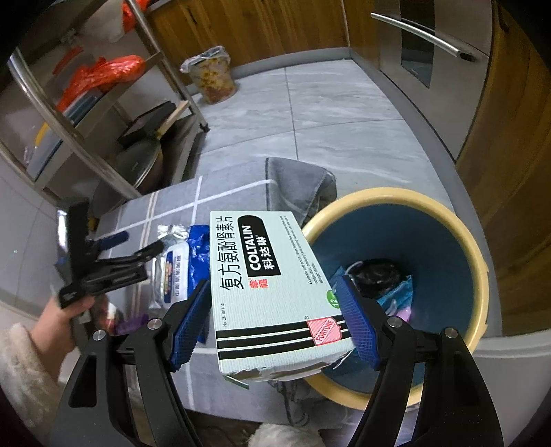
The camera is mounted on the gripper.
Camera-to-spot at (362,344) range? Report lengths in mm. Format: JSON
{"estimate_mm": 73}
Work out how far the spot at (319,159) is from the camera's viewpoint. Report lengths in mm. Format: JSON
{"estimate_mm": 638}
Can you measure the spot at (427,152) to the spot at (456,227)? Report lengths in mm. Format: JSON
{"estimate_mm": 502}
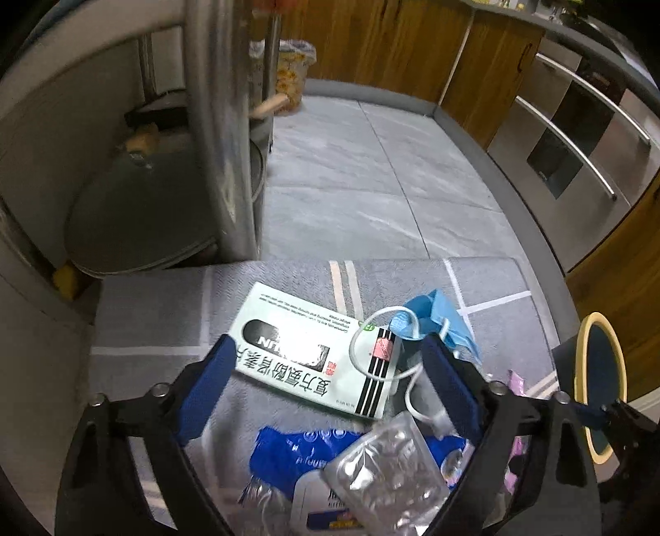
Camera-to-spot at (398,460) range? Report lengths in mm. Format: JSON
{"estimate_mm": 123}
Work out how far the spot at (370,89) is from the camera's viewpoint. Report lengths in mm. Format: JSON
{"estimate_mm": 1017}
Can you measure the spot at (317,477) to the spot at (439,202)? Report lengths in mm. Format: JSON
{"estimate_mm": 773}
